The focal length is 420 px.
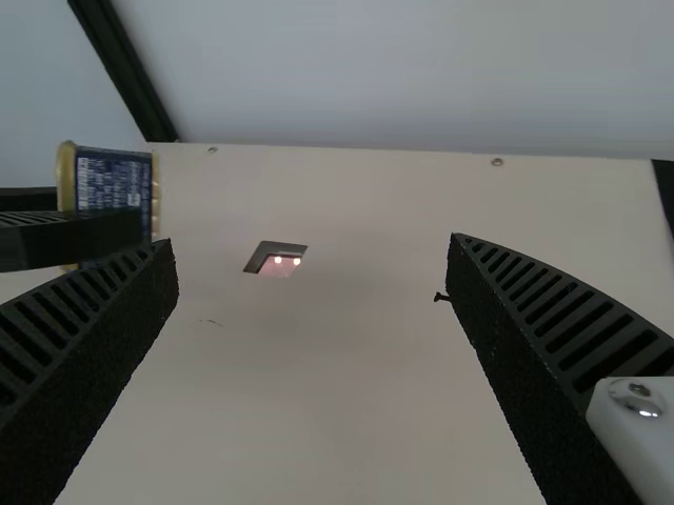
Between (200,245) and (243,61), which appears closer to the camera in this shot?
(200,245)

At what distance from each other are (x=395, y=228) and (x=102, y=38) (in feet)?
1.784

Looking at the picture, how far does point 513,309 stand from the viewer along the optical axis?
0.284 ft

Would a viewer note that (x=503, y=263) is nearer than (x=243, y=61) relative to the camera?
Yes

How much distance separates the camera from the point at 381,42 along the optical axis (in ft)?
1.728

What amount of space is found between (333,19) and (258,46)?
12.5 cm

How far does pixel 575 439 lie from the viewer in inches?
2.54

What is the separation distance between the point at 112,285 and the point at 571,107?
0.561m

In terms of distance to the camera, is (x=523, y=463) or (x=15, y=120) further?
(x=15, y=120)

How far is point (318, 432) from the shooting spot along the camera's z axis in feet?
1.066

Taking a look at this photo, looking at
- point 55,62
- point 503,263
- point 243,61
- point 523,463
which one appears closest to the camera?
point 503,263

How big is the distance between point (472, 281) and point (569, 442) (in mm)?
46

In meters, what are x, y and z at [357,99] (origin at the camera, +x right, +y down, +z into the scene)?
(0.028, -0.219, 0.593)

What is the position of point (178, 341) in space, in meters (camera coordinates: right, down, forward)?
(-0.161, 0.090, 0.416)

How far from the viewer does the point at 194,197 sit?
1.942 feet

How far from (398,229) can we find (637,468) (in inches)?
16.59

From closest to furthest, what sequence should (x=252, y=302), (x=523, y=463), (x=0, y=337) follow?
(x=0, y=337) < (x=523, y=463) < (x=252, y=302)

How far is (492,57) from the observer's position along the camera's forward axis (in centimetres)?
49.4

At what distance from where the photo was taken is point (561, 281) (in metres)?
0.089

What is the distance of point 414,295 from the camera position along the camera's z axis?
40.1cm

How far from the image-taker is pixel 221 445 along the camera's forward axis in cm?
33.2

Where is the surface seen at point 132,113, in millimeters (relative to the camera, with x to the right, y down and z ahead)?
(-361, -244, 721)

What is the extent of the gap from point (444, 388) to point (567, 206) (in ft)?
0.834
